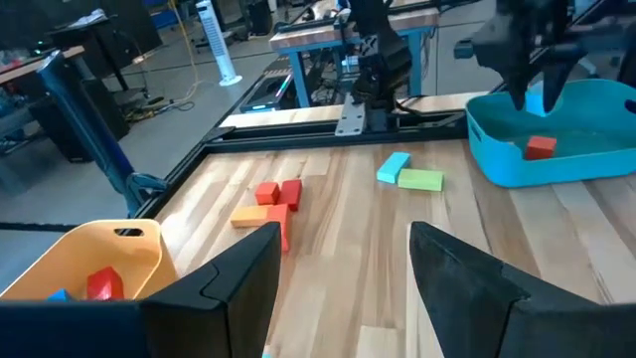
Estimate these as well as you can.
Prompt: Along the gripper's forward direction, how far do the fingertips have left to the red block seen at (104, 289)?
Response: 8.5 inches in the pointing direction.

Prompt: In the direction the gripper is pointing, how far off is the green block seen at (418, 179)?
Response: 13.4 inches more.

Prompt: How far across, left or right, is the blue block seen at (398, 159) from the jaws?
Response: Estimate: 4.4 inches to the right.

Prompt: For alignment with the red block seen at (104, 289), would you move the gripper left or right?
Response: Hmm, left.

Prompt: How far does the green block seen at (418, 179) sit to either side of the jaws?
Response: 5.1 inches to the right.

Prompt: How much more must the gripper move forward for its fingers to be level with the blue block seen at (398, 159)?
Response: That'd be 15.6 inches.

